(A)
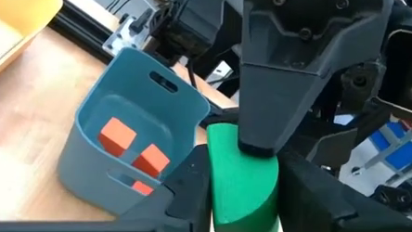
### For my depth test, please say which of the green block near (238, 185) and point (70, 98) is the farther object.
point (70, 98)

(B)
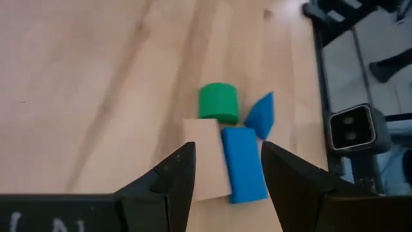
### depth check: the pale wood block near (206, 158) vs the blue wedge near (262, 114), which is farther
the blue wedge

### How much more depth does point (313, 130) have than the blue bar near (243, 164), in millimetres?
about 73 mm

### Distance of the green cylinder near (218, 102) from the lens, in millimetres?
about 177 mm

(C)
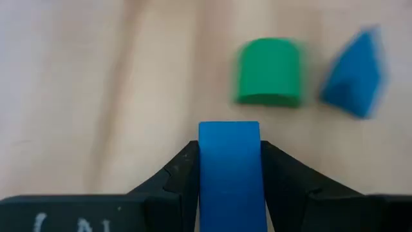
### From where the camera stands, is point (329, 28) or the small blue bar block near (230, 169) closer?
the small blue bar block near (230, 169)

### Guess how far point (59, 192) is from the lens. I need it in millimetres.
about 100 mm

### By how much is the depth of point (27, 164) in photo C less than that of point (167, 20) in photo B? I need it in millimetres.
110 mm

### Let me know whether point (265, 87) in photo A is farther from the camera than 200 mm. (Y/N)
N

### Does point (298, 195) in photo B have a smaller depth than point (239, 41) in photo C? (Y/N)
Y

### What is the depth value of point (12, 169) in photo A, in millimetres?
about 253 mm

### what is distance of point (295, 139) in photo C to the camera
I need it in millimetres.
about 98 mm

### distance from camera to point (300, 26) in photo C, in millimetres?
about 109 mm

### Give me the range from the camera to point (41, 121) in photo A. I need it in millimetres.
about 301 mm

